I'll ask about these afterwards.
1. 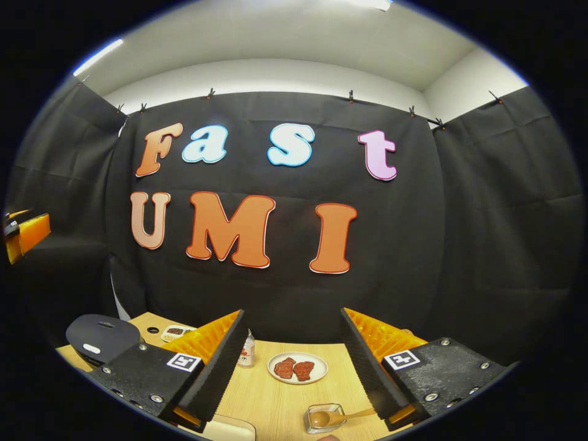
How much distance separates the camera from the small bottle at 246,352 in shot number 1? Approximately 0.453 meters
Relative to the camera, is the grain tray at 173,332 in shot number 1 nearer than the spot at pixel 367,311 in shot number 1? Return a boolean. True
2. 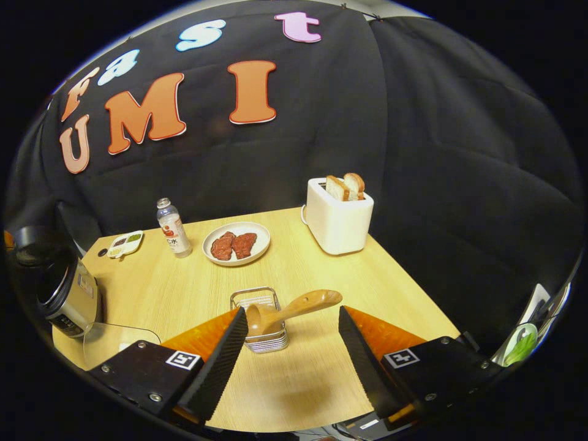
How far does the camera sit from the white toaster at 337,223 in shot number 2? Approximately 0.445 meters
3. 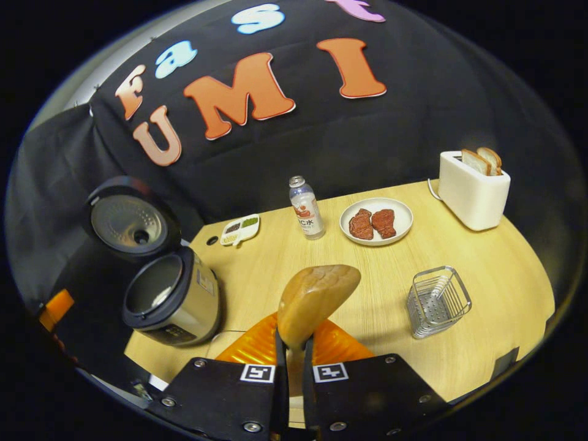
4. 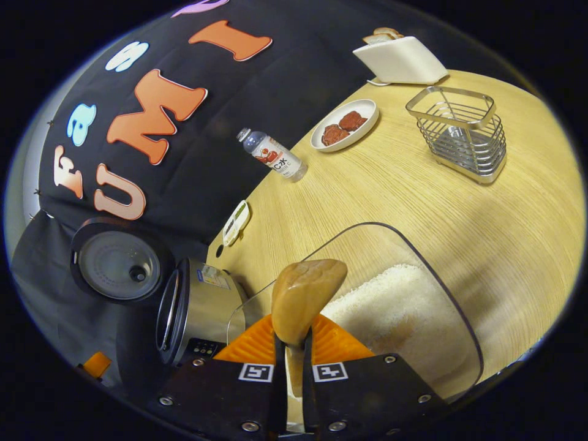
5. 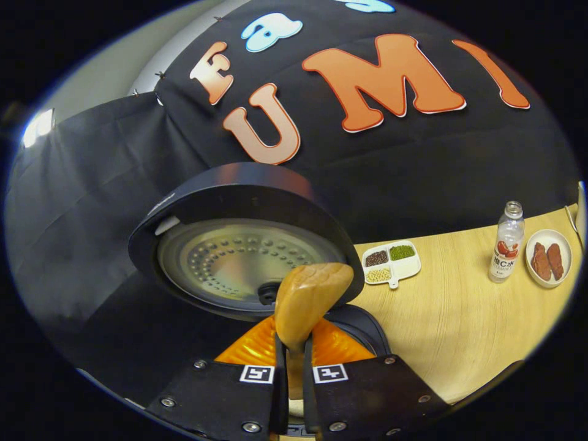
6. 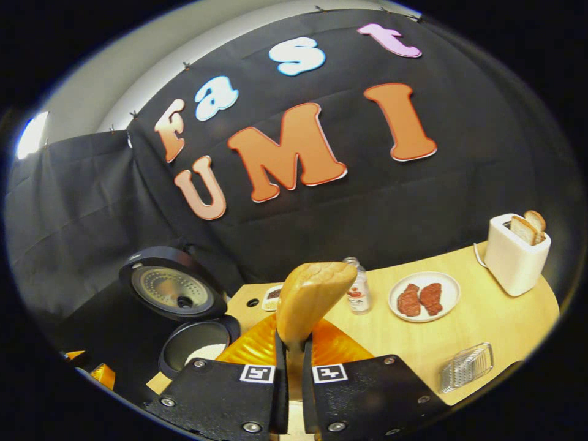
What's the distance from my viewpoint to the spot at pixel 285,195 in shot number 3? Approximately 0.791 meters
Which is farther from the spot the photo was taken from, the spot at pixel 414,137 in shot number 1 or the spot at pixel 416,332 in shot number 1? The spot at pixel 414,137 in shot number 1
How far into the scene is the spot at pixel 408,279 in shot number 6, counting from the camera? Approximately 0.491 meters
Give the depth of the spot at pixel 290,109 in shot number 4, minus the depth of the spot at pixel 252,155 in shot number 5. -0.168 meters
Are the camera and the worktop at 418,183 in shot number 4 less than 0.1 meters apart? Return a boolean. False
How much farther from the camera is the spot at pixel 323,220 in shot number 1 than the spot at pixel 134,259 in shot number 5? 0.625 meters
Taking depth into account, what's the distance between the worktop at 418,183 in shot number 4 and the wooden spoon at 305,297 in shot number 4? Approximately 0.236 meters
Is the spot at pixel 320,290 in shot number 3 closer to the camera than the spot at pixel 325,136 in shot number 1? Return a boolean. True
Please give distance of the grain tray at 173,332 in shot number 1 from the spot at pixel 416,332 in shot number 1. Approximately 1.154 meters
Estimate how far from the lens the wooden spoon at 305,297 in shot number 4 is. Approximately 0.087 meters
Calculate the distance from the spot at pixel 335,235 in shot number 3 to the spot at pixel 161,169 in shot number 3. Approximately 0.880 meters
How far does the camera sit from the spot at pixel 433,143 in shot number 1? Approximately 0.810 meters
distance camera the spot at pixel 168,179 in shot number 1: Approximately 0.775 meters
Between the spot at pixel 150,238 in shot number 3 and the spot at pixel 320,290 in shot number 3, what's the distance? Approximately 0.506 meters
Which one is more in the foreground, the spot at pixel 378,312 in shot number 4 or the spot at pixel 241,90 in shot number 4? The spot at pixel 378,312 in shot number 4
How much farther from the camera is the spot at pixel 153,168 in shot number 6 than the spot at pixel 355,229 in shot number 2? 0.443 meters
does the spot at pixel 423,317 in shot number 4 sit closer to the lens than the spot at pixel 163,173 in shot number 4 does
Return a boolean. True
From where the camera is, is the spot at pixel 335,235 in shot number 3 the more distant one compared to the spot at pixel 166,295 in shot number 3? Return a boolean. True
